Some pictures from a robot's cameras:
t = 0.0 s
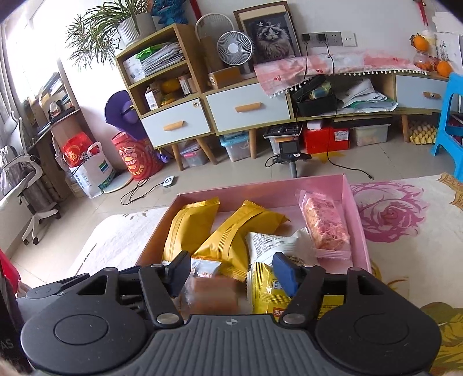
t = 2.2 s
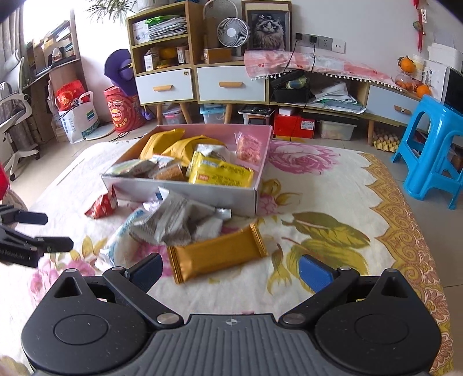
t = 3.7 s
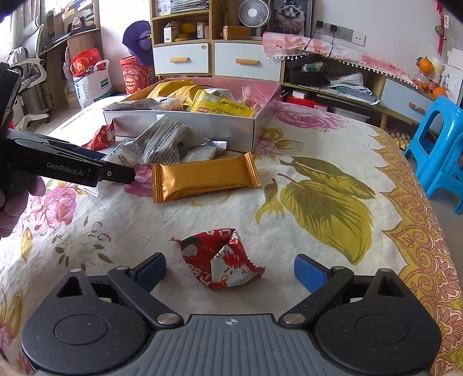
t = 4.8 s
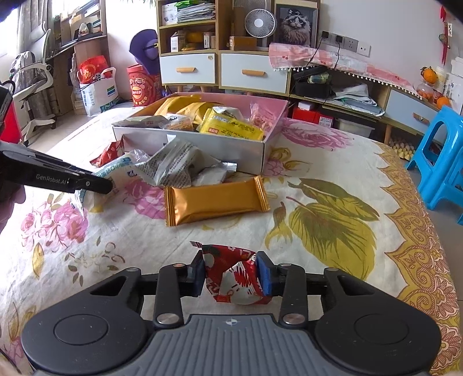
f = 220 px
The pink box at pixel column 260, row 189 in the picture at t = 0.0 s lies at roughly 0.297 metres from the camera.
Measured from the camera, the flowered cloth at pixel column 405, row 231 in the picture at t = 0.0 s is 0.204 metres away.
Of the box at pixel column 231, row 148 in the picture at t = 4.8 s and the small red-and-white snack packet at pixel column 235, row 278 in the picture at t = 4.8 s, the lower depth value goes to the small red-and-white snack packet.
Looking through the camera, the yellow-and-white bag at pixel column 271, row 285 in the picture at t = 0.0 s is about 0.162 metres away.
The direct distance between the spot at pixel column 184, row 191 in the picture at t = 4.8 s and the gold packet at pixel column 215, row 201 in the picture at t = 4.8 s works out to 0.035 metres.
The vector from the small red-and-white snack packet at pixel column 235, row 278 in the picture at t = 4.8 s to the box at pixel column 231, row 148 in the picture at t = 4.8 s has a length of 0.171 metres.
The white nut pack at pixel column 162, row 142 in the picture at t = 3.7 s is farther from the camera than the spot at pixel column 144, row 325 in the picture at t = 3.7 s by 0.164 metres.
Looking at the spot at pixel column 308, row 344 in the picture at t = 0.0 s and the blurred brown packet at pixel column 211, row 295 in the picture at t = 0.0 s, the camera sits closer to the spot at pixel column 308, row 344 in the picture at t = 0.0 s.
